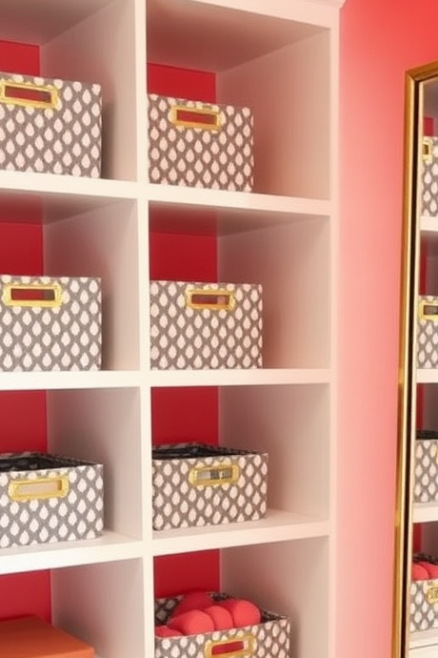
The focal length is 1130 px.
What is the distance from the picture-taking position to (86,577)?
8.48 feet

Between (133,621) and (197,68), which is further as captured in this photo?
(197,68)

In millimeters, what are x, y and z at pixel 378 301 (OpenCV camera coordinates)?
(350, -58, 2486)

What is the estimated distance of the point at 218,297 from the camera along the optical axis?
2.55 meters

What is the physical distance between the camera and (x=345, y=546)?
2596 mm

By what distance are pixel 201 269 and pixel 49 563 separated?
101 centimetres

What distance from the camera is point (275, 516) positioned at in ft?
8.85

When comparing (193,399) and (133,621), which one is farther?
(193,399)

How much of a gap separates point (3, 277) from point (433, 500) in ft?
3.14

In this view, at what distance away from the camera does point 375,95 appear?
252cm

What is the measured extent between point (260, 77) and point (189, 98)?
0.70ft

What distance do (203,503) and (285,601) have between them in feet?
1.43

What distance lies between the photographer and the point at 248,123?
103 inches

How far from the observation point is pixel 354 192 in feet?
8.46

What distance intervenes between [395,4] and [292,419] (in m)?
0.96

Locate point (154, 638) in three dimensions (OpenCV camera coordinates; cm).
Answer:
(-14, 68, 242)

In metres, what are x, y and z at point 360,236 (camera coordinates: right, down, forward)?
(0.32, -0.20, 2.55)

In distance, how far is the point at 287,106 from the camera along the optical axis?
2784mm

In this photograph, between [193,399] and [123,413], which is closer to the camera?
[123,413]

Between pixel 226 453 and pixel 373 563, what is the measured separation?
443 millimetres

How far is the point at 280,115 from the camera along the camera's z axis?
281 cm
